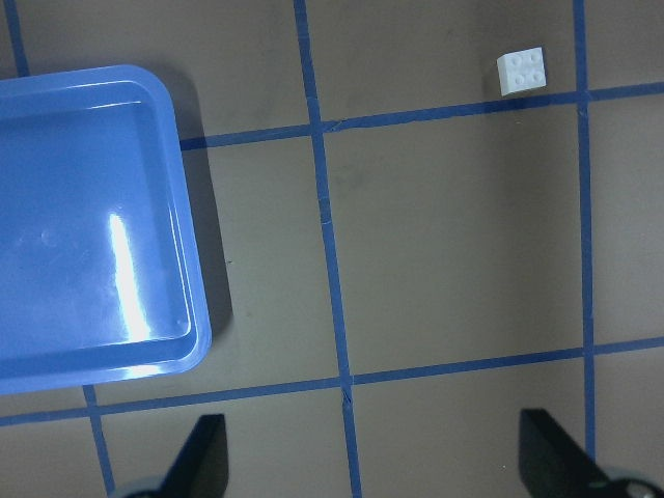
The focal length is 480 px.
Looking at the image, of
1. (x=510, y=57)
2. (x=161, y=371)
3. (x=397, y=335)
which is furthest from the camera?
(x=397, y=335)

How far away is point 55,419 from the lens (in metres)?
0.47

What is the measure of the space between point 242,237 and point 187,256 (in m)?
0.05

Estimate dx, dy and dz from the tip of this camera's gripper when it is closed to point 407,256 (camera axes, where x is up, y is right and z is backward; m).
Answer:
(0.050, 0.056, -0.289)

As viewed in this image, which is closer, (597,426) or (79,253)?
(79,253)

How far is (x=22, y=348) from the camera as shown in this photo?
45.4cm

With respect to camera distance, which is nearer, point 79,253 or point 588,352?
point 79,253

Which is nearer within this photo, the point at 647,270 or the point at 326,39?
the point at 326,39

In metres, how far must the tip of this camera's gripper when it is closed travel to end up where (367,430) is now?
0.34

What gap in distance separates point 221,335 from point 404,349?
17.5 centimetres

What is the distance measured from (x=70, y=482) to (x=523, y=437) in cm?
50.1

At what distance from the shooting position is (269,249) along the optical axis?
1.458 feet

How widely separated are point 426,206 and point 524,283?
11.9cm

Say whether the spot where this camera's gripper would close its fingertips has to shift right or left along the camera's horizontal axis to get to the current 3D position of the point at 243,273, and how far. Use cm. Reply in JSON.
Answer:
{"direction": "left", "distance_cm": 9.6}

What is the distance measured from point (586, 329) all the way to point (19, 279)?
0.54 meters

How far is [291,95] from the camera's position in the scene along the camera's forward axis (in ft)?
1.38

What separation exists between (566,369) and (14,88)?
554 millimetres

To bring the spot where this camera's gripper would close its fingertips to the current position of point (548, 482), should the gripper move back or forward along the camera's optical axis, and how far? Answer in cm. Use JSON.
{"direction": "back", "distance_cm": 3.5}

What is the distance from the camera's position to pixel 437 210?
0.44 metres

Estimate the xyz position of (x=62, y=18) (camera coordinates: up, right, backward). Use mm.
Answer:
(196, -231, -408)

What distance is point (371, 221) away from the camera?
0.44 m

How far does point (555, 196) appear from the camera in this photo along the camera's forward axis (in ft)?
1.45

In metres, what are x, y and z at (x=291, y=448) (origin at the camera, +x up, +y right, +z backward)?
(-0.198, -0.043, -0.480)

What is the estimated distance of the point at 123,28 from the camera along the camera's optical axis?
0.41 meters

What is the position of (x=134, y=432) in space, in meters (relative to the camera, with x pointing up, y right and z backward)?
(-0.180, -0.196, -0.473)

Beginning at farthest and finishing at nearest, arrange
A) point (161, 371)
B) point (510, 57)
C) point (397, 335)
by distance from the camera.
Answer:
point (397, 335) → point (161, 371) → point (510, 57)

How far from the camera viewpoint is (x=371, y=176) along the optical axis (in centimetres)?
43.5
